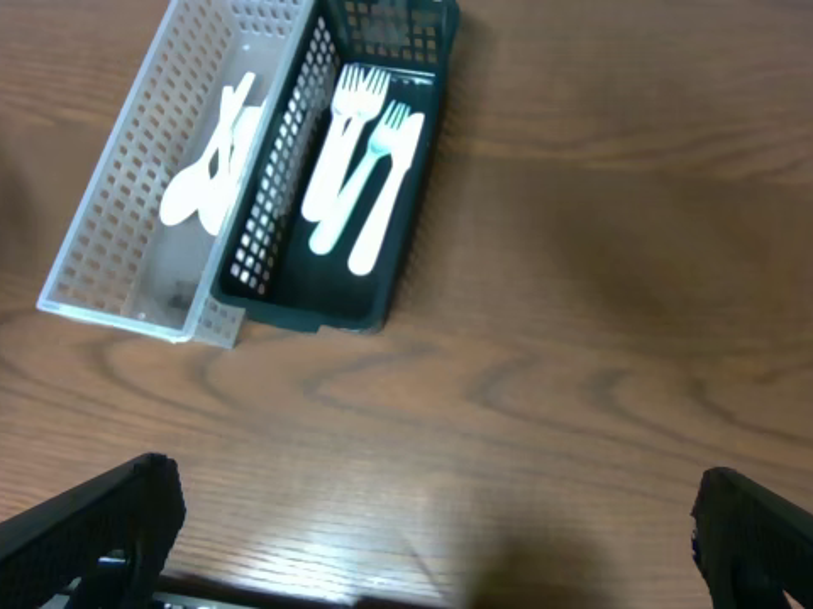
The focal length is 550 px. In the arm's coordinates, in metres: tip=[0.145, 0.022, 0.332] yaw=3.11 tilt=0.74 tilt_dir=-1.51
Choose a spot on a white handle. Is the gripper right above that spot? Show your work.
White handle: at (327, 234)
Where the gripper would land: (472, 483)
Error right in the image ≈ -0.126 m
Error up in the image ≈ 0.207 m
Image right, in the arm's axes = (cos(yaw), sin(yaw)) = (cos(3.11), sin(3.11)) = (-1.000, 0.032)
Image up, in the arm's axes = (-sin(yaw), cos(yaw)) = (-0.032, -1.000)
Move = error right × image right + error up × image up = -0.126 × (-1.000, 0.032) + 0.207 × (-0.032, -1.000) = (0.119, -0.211) m
Target = tip + move = (0.145, 0.022) + (0.119, -0.211) = (0.264, -0.189) m
Distance to move = √(0.119² + (-0.211)²) = 0.242 m
Lined up (within 0.02 m)? 0.242 ≥ 0.02, so no
